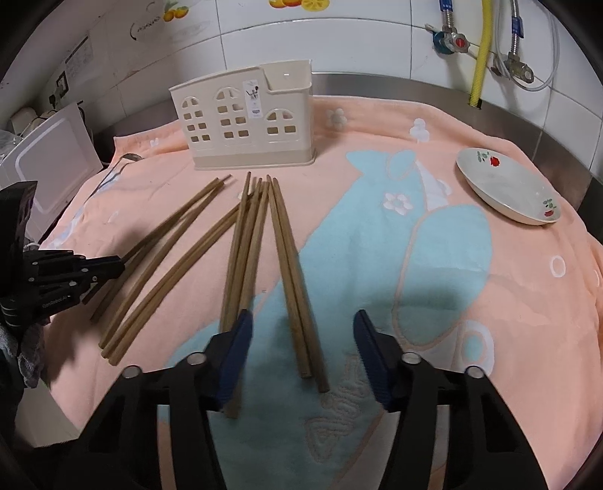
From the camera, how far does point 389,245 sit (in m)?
0.193

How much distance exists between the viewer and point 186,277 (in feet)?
0.616

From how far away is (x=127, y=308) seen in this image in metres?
0.167

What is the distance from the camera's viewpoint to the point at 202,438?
0.041 metres

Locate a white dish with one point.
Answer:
(505, 185)

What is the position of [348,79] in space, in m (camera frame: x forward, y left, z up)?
(0.287, -0.075, 0.284)

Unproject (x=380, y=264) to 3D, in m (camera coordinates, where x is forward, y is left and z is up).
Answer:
(0.181, -0.064, -0.006)

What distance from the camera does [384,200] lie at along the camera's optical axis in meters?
0.236

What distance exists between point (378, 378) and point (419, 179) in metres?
0.268

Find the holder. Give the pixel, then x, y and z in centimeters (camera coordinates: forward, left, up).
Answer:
[245, 124], at (25.5, 7.0, 16.7)

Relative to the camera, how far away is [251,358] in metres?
0.140

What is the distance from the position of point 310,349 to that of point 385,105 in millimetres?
366

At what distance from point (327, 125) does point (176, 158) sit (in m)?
0.284

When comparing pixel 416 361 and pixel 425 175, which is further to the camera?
pixel 425 175

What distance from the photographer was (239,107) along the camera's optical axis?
0.236 metres

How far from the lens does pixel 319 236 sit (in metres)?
0.207

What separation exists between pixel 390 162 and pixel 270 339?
0.916 ft

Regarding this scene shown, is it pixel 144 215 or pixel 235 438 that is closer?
pixel 235 438

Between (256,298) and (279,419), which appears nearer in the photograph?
(279,419)
